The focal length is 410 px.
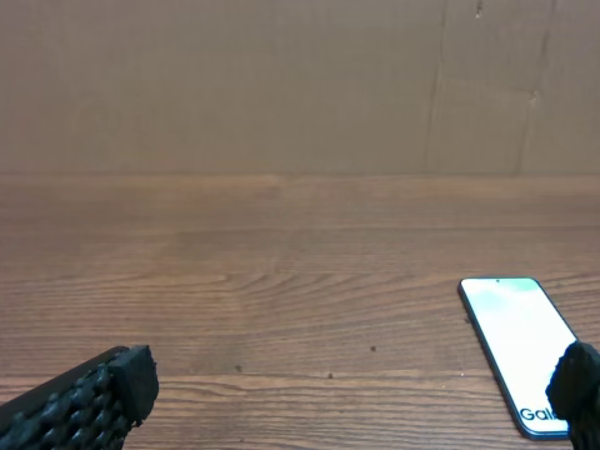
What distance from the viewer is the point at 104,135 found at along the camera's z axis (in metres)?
0.607

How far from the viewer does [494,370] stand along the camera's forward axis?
0.290 metres

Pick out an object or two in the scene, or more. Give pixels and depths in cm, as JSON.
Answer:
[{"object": "phone", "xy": [519, 350], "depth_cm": 29.2}]

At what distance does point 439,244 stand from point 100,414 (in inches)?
16.10

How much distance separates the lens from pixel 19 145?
0.620 metres

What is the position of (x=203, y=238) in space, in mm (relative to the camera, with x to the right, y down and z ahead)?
(-107, 15, 469)

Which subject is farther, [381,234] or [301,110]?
[301,110]

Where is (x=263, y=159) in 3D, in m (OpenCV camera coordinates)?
(-0.053, -0.097, 0.609)

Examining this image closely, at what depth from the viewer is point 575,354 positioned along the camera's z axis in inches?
3.33

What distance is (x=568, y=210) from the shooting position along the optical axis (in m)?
0.492

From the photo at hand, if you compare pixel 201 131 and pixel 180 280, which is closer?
pixel 180 280

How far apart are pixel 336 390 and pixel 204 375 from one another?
98 mm

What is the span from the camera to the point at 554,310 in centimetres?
32.6

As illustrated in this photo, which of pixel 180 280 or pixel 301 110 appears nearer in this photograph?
pixel 180 280

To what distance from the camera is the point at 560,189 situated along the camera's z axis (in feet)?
1.791

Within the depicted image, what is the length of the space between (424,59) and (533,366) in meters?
0.410

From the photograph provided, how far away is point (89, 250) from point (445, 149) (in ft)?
1.575

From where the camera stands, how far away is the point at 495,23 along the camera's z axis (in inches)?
19.74
